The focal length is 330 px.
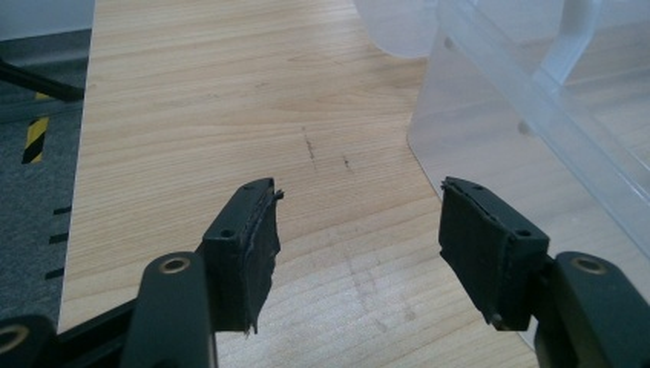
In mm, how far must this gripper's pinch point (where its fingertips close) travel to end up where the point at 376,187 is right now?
103

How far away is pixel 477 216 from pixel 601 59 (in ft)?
1.08

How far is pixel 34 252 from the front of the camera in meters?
0.79

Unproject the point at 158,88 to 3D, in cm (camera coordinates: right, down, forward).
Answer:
(-13.2, -7.5, 26.1)

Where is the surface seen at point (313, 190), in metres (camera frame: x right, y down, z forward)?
(-0.008, 0.005, 0.211)

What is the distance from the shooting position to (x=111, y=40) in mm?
293

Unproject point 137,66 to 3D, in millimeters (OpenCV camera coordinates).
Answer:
(-157, -97, 275)

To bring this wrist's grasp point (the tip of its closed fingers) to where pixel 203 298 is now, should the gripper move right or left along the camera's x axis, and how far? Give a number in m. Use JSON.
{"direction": "left", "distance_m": 0.031}

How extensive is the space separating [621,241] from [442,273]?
8.6cm

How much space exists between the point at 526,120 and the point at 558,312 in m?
0.09

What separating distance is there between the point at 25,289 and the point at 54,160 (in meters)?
0.37

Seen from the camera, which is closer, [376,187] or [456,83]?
[456,83]

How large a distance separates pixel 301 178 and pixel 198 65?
0.480 feet

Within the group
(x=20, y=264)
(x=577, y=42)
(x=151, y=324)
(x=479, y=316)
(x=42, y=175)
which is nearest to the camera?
(x=151, y=324)

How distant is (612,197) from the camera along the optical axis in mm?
99

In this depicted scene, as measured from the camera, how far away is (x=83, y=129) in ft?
0.77

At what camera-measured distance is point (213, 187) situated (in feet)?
0.69

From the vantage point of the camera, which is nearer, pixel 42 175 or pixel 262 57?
pixel 262 57

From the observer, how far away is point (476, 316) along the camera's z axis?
0.17 m

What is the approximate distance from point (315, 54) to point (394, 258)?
192 mm

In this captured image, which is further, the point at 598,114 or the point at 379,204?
the point at 598,114

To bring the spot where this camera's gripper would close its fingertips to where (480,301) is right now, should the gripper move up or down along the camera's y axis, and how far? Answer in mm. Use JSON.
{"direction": "down", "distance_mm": 22}

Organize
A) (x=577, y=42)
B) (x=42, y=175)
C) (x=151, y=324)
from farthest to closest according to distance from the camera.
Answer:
(x=42, y=175)
(x=577, y=42)
(x=151, y=324)

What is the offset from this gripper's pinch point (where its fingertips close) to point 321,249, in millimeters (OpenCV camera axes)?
(-12, 30, 75)

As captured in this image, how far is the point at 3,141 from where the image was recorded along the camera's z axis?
97.1 centimetres

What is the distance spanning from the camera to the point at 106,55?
0.28 m

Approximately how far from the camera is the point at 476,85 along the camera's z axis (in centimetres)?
15.8
